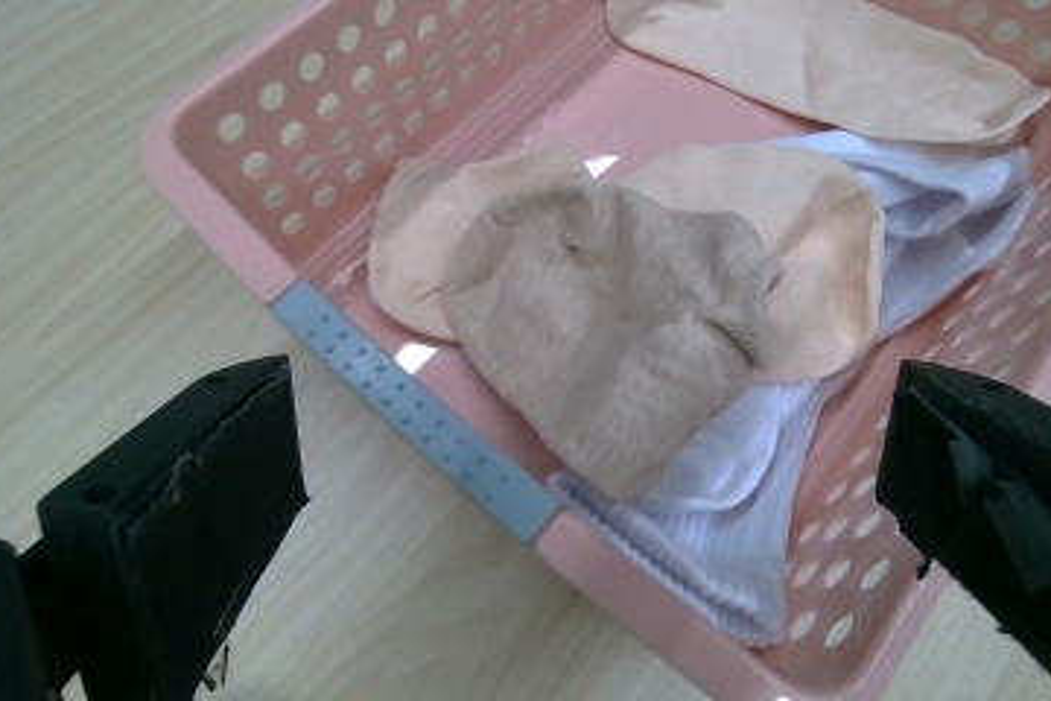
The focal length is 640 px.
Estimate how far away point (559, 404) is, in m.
0.18
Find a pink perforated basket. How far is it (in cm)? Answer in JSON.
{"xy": [378, 80], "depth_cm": 21.0}
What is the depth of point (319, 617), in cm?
19.7
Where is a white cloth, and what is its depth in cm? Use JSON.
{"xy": [702, 530], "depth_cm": 18.9}
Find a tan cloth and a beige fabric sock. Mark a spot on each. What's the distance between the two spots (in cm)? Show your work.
Tan cloth: at (792, 188), depth ≈ 20.9 cm
Beige fabric sock: at (605, 287), depth ≈ 20.5 cm
Gap in the image plane ≈ 7.1 cm
Depth gap = 20.9 - 20.5 = 0.4 cm
Total distance = √(gap in the image plane² + depth gap²) = √(7.1² + 0.4²) = 7.1 cm
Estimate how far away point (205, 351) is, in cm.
22.8
